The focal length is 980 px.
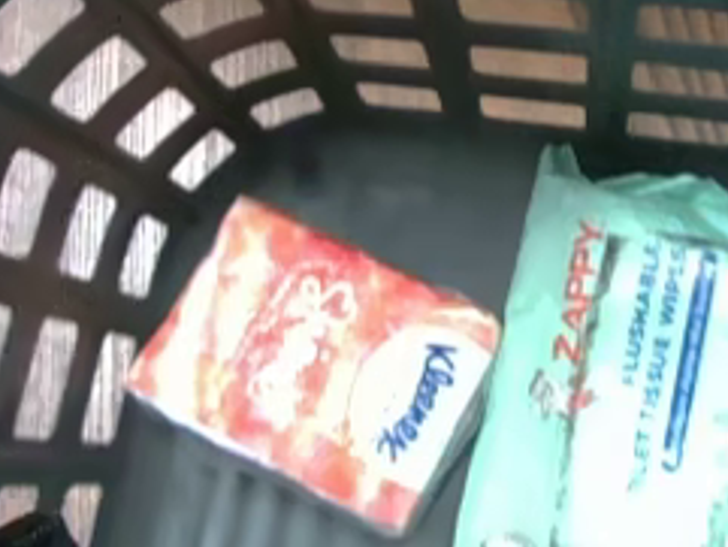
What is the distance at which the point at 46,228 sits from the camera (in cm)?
22.1

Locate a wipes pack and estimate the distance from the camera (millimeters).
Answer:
(644,430), 217 millimeters

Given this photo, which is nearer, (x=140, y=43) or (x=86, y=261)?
(x=140, y=43)

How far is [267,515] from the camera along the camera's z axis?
0.255m

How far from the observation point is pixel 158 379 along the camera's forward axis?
0.240 meters

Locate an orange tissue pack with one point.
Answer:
(309, 370)

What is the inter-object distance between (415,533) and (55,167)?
11.6 cm

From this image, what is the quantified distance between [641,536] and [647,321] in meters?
0.048

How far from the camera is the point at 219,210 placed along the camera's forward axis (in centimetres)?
26.4

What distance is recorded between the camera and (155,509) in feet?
0.852

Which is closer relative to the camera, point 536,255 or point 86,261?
point 536,255

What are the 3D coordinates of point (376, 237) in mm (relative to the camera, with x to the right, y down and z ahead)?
(4, -10, 261)

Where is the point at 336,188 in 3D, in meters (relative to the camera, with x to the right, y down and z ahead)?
(-0.006, -0.022, 0.264)

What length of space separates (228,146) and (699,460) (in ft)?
0.472

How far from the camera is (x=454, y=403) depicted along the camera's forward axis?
22.8cm

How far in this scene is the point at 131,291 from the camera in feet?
0.836

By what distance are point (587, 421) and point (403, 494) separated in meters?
0.045

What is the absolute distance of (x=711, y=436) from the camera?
21.3 centimetres
